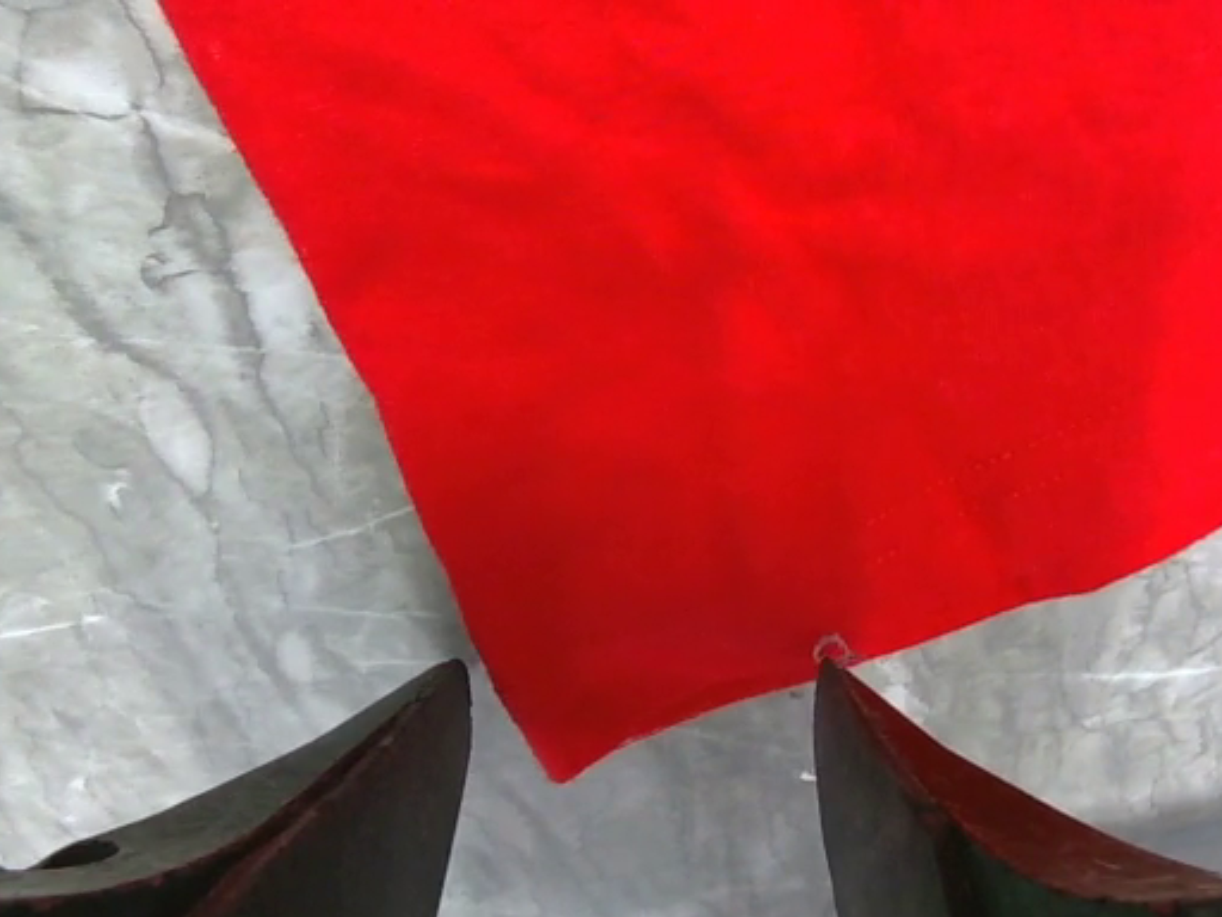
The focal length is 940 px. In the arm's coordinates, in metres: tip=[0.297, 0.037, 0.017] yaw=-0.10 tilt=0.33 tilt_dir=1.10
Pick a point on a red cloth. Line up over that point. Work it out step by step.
Red cloth: pixel (772, 323)
Spot straight below the gripper: (633, 660)
Gap right in the image ≈ 0.020 m
Gap up in the image ≈ 0.056 m
Image right, in the arm's axes = (cos(yaw), sin(yaw)) = (cos(-0.10), sin(-0.10)) = (0.995, -0.100)
Image up, in the arm's axes = (-sin(yaw), cos(yaw)) = (0.100, 0.995)
Move = gap right * image right + gap up * image up = 0.020 * (0.995, -0.100) + 0.056 * (0.100, 0.995) = (0.026, 0.054) m
New position = tip + move = (0.297, 0.037) + (0.026, 0.054) = (0.323, 0.091) m
Length of the move = sqrt(0.026^2 + 0.054^2) = 0.060 m
Lined up before moving (within 0.02 m)? 0.060 >= 0.02, so no
